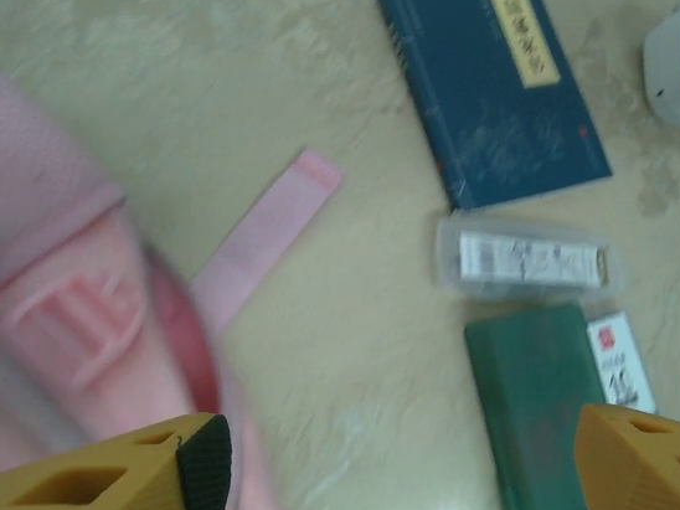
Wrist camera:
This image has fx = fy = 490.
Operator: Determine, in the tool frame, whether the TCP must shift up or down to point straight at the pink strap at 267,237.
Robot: down
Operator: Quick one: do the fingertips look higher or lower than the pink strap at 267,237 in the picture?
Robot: lower
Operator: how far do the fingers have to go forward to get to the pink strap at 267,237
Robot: 151 mm
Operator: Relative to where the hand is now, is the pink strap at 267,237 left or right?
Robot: left
